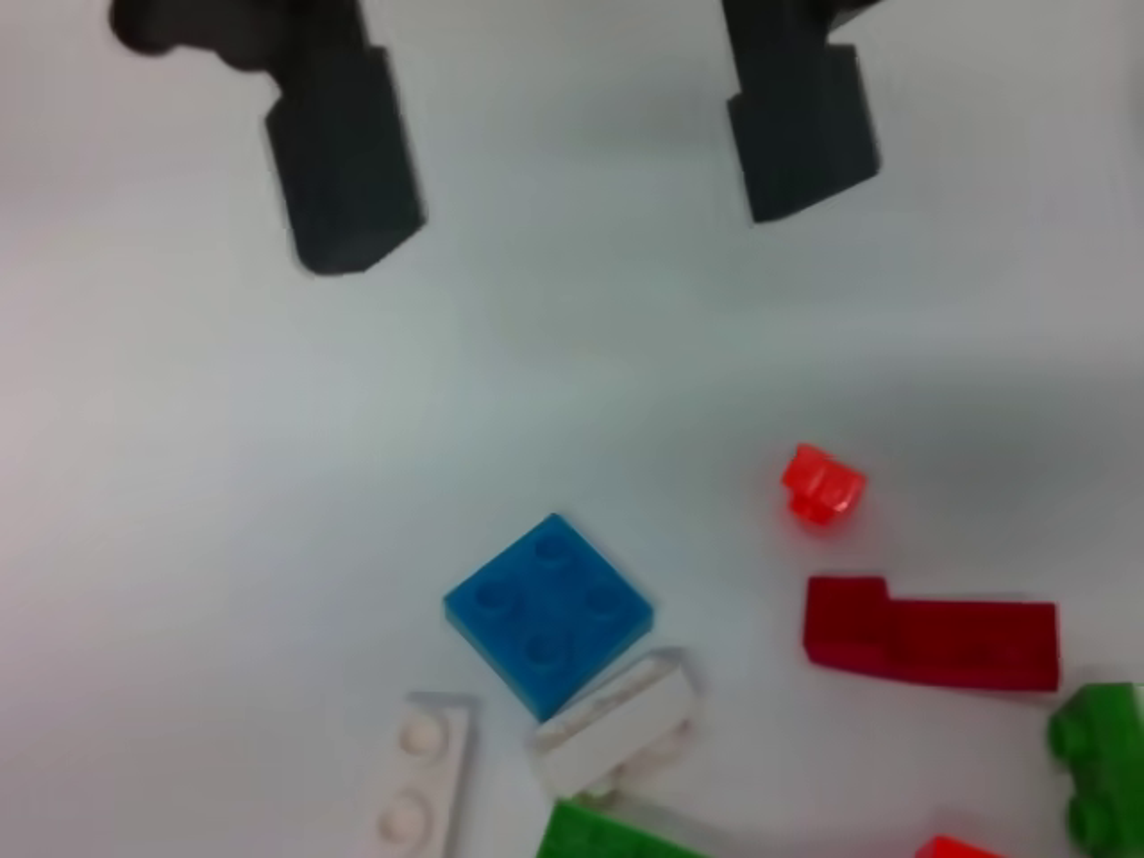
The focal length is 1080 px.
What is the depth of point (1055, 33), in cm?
33.1
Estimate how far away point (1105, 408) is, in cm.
25.7
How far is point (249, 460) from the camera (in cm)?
25.2
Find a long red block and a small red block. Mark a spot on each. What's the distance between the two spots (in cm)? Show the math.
Long red block: pixel (955, 644), depth ≈ 21.6 cm
Small red block: pixel (824, 487), depth ≈ 23.4 cm
Difference in the image plane ≈ 3.7 cm
Depth difference = 23.4 - 21.6 = 1.8 cm
Total distance = √(difference in the image plane² + depth difference²) = √(3.7² + 1.8²) = 4.1 cm
